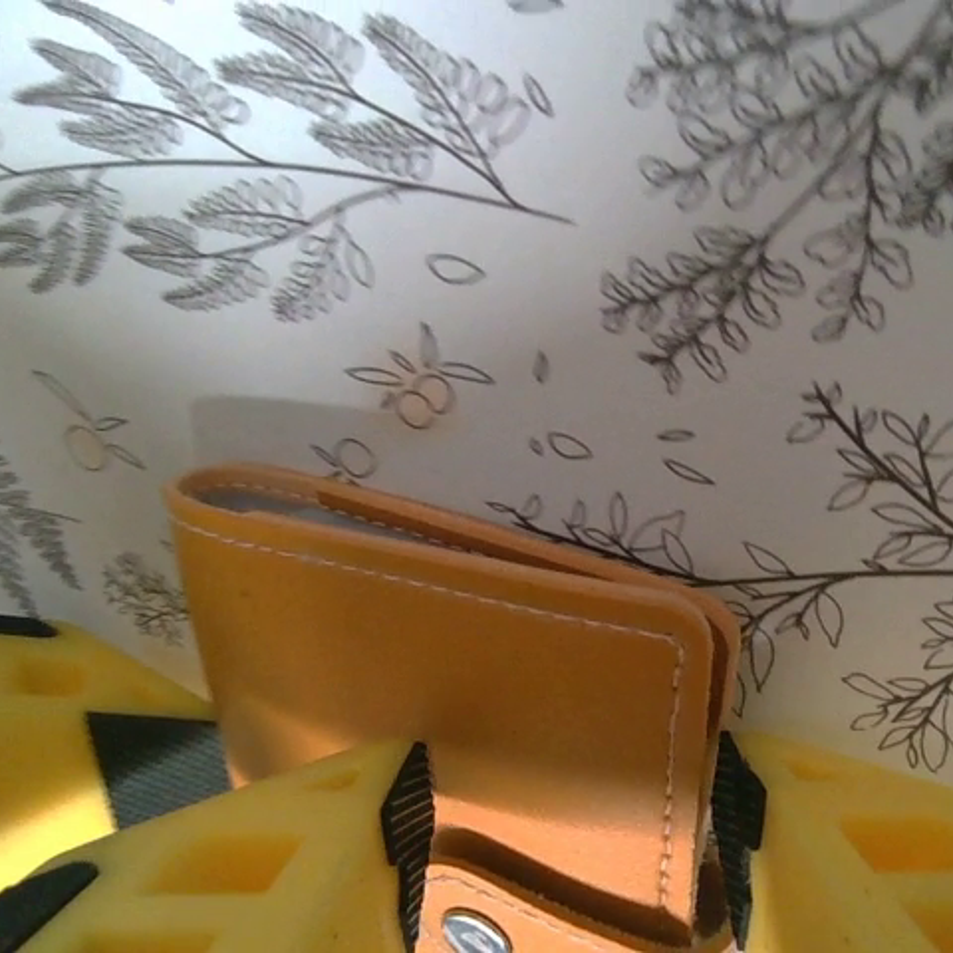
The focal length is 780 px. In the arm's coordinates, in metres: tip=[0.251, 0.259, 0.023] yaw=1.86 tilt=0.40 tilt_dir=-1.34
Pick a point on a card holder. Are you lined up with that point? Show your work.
Card holder: pixel (558, 676)
Spot straight below the gripper: (571, 771)
Gap right in the picture ≈ -0.001 m
Gap up in the picture ≈ 0.015 m
Picture right, in the arm's axes = (cos(yaw), sin(yaw)) = (cos(1.86), sin(1.86)) = (-0.285, 0.958)
Picture up, in the arm's axes = (-sin(yaw), cos(yaw)) = (-0.958, -0.285)
Move = gap right × picture right + gap up × picture up = -0.001 × (-0.285, 0.958) + 0.015 × (-0.958, -0.285) = (-0.014, -0.005) m
Target = tip + move = (0.251, 0.259) + (-0.014, -0.005) = (0.237, 0.254) m
Length of the move = √((-0.014)² + (-0.005)²) = 0.015 m
Lined up (within 0.02 m)? 0.015 < 0.02, so yes
